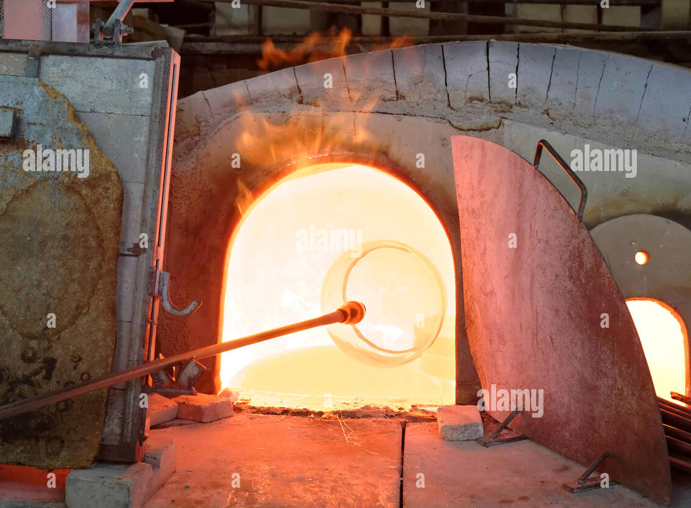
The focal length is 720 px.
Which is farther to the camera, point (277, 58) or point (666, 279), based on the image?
point (277, 58)

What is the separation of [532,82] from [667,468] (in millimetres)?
2857

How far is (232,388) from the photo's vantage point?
5.73 m

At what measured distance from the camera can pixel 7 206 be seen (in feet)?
12.1

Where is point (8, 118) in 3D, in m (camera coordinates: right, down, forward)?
(-1.74, -0.70, 3.69)

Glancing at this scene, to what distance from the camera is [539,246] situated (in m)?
4.17

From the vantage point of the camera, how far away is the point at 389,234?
23.6ft

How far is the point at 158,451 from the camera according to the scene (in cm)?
384

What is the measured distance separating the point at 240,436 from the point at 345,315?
1.04 metres

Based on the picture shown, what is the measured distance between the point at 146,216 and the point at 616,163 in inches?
125

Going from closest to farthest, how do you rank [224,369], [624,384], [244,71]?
[624,384] < [224,369] < [244,71]

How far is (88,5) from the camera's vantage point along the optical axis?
460cm

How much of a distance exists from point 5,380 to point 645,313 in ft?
16.0

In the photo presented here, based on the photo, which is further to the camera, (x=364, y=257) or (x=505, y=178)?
(x=364, y=257)

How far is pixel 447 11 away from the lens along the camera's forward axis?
24.7 ft

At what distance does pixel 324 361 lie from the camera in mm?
7365

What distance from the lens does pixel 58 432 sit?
11.9ft

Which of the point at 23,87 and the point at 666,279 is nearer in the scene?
the point at 23,87

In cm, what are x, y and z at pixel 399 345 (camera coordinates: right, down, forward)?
(55, 93, 727)

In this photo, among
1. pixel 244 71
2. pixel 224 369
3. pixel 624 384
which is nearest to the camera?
pixel 624 384

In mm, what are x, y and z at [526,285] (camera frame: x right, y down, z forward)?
(1086, 187, 4343)

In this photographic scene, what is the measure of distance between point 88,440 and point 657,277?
3700mm

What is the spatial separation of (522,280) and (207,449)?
2.17 meters
